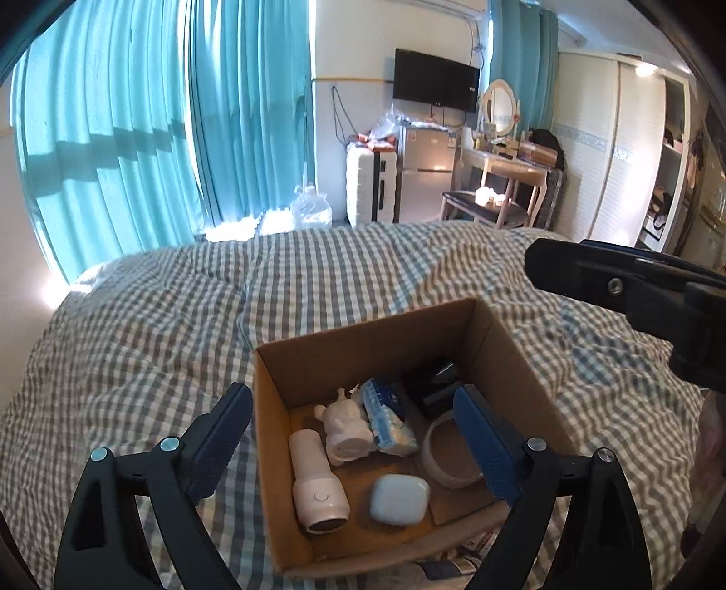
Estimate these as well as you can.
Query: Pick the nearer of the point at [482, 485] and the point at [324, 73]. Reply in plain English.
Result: Checking the point at [482, 485] against the point at [324, 73], the one with less depth is the point at [482, 485].
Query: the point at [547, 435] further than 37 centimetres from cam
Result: No.
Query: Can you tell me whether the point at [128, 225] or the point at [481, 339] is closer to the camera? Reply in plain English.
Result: Of the point at [128, 225] and the point at [481, 339], the shallower in depth is the point at [481, 339].
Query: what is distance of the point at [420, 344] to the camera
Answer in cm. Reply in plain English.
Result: From the look of it, the point at [420, 344] is 27.7 centimetres from the camera.
